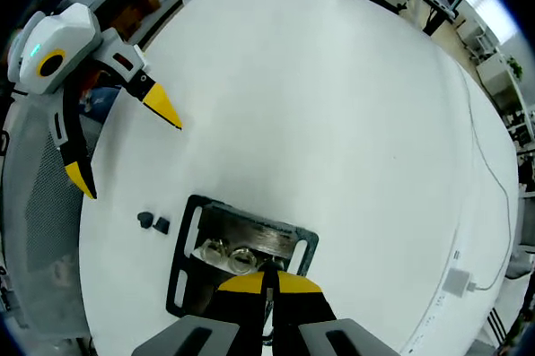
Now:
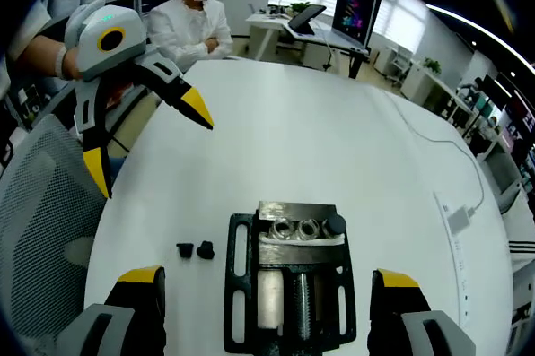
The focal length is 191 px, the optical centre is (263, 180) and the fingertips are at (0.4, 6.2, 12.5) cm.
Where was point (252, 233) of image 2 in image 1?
[202, 228]
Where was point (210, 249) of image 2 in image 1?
[166, 226]
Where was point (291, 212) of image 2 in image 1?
[235, 232]
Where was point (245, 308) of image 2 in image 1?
[186, 285]
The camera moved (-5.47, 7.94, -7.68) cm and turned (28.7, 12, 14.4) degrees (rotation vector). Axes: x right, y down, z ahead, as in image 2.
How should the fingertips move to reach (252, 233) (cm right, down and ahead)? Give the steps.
Match in image 1: (202, 228)
Lens distortion: small
Without the rotation = (202, 228) rotated by (-28.7, -12, -14.4) degrees = (157, 402)
Shift in y = 402 − 233 = 169 px
Pixels from centre = 402 − 180 = 222 px
Depth = (focal length × move down − pixels from centre × move ahead) ÷ shift = (191 × 7.94 − 222 × (-7.68)) ÷ 169 = (1516.54 − (-1704.96)) ÷ 169 = 3221.5 ÷ 169 = 19.1 cm
Right of the camera ≈ -1.1 cm
Down from the camera ≈ 5.5 cm
From the fingertips = (right, down, depth) − fingertips = (-1.1, 5.5, 19.1) − (0.4, 6.2, 12.5) = (-1.5, -0.7, 6.6) cm
Would closing now pinch that exact spot? no
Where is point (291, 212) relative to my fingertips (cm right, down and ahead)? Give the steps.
Match in image 1: (235, 232)
Lens distortion: small
Without the rotation = (235, 232) rotated by (-28.7, -12, -14.4) degrees = (209, 387)
Shift in y = 387 − 212 = 175 px
Pixels from centre = 387 − 180 = 207 px
Depth = (focal length × move down − pixels from centre × move ahead) ÷ shift = (191 × 7.94 − 207 × (-7.68)) ÷ 175 = (1516.54 − (-1589.76)) ÷ 175 = 3106.3 ÷ 175 = 17.8 cm
Right of the camera = (x − centre x) × depth ÷ focal length = (291 − 263) × 17.8 ÷ 191 = 2.6 cm
Down from the camera = (y − centre y) × depth ÷ focal length = (212 − 180) × 17.8 ÷ 191 = 3.0 cm
From the fingertips = (right, down, depth) − fingertips = (2.6, 3.0, 17.8) − (0.4, 6.2, 12.5) = (2.2, -3.2, 5.3) cm
Would closing now pinch that exact spot? no
